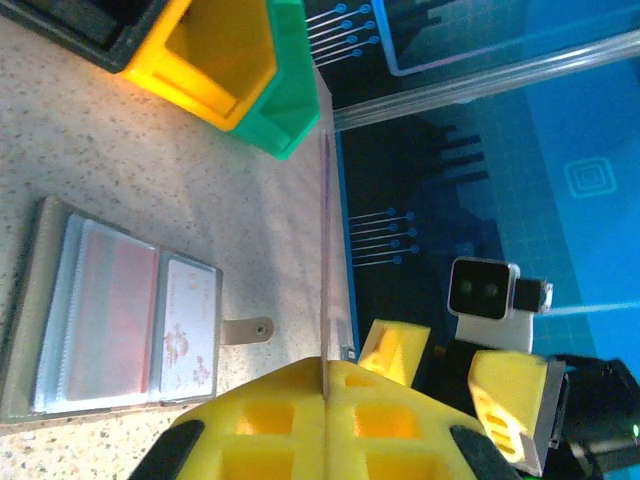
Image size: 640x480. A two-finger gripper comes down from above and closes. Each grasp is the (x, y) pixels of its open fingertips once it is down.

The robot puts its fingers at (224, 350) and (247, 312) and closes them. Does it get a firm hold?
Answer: Yes

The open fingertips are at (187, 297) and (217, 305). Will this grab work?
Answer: No

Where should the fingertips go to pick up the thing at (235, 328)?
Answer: [[235, 360], [238, 305]]

